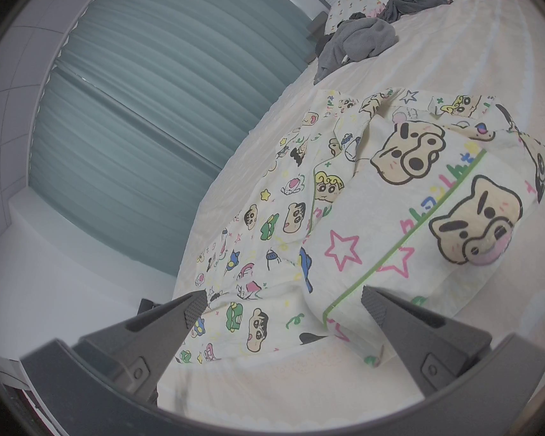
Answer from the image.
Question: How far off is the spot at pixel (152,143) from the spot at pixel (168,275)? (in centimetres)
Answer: The distance is about 165.4 cm.

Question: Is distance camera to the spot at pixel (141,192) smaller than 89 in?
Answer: yes

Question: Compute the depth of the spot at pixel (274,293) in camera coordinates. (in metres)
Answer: About 0.165 m from the camera.

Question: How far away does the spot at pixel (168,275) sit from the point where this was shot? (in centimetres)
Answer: 196.0 cm or so.

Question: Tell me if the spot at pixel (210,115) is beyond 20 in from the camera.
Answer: yes

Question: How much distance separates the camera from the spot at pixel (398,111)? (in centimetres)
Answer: Estimated at 14.7 cm.

